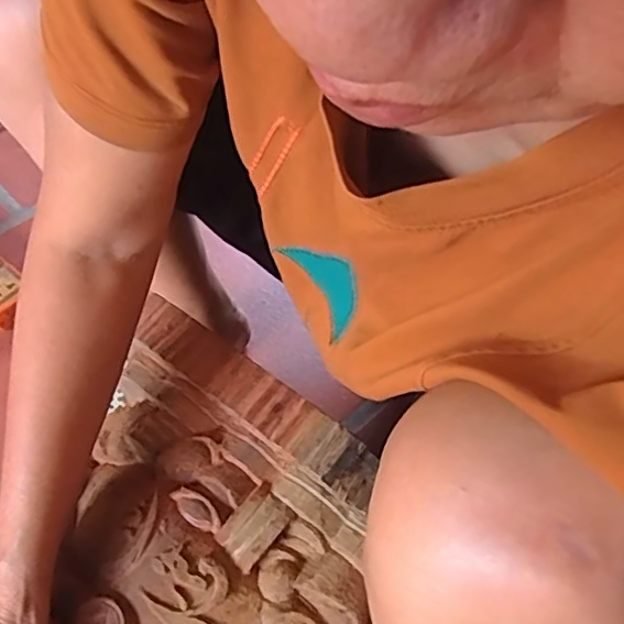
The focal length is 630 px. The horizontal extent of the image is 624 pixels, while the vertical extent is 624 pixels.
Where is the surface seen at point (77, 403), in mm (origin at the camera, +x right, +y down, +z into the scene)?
(-136, 53, 359)

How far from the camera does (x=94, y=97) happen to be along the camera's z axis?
0.286 m

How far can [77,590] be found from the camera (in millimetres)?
381

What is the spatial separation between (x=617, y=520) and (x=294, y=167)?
20.3 cm

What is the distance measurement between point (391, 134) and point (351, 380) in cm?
11.4

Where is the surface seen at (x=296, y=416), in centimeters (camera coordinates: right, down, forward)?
(-1.1, 7.3, 43.8)

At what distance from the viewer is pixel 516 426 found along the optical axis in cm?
17.4

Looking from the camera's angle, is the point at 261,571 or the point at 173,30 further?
the point at 261,571

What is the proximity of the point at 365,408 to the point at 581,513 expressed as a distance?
53.9 centimetres

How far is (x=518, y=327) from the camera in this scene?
225mm

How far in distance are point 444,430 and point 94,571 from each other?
30.3 cm

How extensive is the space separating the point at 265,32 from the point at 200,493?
294 millimetres

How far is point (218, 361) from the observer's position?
466 mm

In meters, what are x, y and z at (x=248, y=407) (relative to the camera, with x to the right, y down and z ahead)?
(-0.045, 0.068, 0.441)

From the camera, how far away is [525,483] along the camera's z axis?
0.164 m

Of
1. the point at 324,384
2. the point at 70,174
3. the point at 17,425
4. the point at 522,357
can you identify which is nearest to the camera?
the point at 522,357

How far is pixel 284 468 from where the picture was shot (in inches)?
16.82

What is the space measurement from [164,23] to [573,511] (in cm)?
22.8

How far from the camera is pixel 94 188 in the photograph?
318 mm

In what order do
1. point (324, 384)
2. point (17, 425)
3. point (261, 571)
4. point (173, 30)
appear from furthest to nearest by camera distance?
point (324, 384)
point (261, 571)
point (17, 425)
point (173, 30)

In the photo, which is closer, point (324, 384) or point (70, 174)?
point (70, 174)

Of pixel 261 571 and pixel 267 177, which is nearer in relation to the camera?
pixel 267 177

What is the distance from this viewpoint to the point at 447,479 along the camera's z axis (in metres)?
0.172
